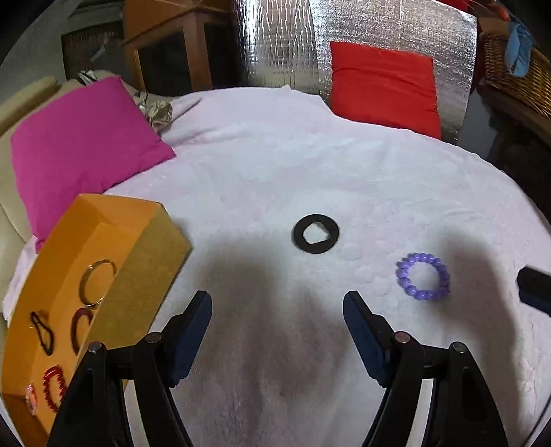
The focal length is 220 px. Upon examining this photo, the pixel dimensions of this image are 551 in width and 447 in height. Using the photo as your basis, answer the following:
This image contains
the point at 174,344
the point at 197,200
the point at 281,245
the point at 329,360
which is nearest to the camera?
the point at 174,344

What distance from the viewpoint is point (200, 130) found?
1.569 ft

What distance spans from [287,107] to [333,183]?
11.95 inches

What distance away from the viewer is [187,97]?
1.806 ft

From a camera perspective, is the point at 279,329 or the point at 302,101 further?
the point at 302,101

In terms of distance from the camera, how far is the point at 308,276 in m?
0.186

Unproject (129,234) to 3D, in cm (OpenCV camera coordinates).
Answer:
(-18.1, 1.1, 22.7)

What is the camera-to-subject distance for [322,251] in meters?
0.203

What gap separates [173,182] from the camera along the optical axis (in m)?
0.324

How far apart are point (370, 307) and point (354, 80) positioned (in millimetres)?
727

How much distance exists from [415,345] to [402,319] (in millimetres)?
104

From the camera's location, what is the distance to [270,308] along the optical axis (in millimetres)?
166

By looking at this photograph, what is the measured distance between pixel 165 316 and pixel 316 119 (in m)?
0.485

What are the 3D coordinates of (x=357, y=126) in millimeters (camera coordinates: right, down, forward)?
(197, -239, 468)

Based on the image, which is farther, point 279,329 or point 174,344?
point 279,329

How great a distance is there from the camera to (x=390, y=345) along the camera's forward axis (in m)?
0.064

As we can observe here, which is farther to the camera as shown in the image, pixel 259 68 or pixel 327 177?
pixel 259 68

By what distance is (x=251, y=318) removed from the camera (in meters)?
0.160

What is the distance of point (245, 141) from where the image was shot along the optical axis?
0.436m

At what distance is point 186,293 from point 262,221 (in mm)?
111

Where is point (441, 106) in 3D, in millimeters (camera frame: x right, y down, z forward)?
(680, -500, 606)

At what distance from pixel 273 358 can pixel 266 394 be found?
0.092 ft

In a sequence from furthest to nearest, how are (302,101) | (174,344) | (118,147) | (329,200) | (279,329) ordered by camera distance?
(302,101), (118,147), (329,200), (279,329), (174,344)
